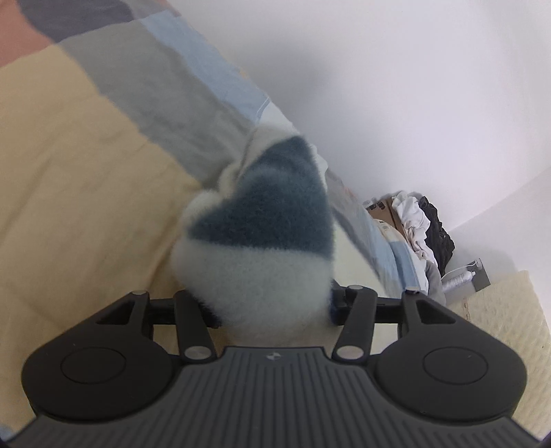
From this vantage point, how far off is point (164, 139)? (Unit: millimetres)
206
How far away from the viewer does point (267, 302) sit? (Unit: millimetres)
98
I want to know how far point (434, 38) is from point (241, 27). (Unit: millimetres)
690
